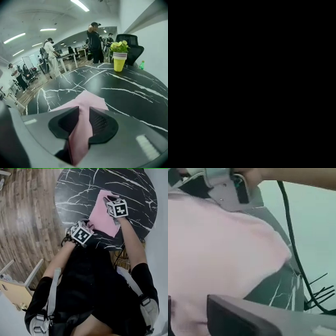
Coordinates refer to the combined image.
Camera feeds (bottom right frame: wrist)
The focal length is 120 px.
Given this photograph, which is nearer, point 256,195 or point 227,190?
point 227,190

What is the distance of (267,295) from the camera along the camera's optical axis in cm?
23.4

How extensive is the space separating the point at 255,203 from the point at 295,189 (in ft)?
2.308

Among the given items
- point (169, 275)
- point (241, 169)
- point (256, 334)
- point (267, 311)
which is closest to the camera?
point (256, 334)

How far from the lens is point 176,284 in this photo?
0.376 feet

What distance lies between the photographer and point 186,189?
6.15 inches

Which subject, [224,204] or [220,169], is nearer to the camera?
[220,169]

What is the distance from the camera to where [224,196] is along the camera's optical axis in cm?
16.2

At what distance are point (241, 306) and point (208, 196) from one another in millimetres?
153

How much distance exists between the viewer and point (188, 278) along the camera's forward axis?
0.123 meters

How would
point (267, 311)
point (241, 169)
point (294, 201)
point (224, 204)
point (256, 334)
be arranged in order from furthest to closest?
point (294, 201) → point (224, 204) → point (241, 169) → point (267, 311) → point (256, 334)

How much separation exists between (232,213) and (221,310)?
13.7cm

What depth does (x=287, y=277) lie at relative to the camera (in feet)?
1.029

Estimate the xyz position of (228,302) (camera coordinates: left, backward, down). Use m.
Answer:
(0.017, -0.104, 0.042)

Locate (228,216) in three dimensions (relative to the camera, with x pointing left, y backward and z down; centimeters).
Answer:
(3.2, -17.9, -5.3)

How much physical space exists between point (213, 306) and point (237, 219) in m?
0.125

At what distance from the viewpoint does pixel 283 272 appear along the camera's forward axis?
31.6cm

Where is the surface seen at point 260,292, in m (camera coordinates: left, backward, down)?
(-0.018, -0.227, 0.068)

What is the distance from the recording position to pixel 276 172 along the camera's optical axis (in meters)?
0.156

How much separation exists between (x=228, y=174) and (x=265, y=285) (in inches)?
7.67

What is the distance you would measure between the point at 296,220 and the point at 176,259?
34.15 inches

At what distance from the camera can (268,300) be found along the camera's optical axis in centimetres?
22.9

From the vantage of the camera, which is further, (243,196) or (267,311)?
(243,196)
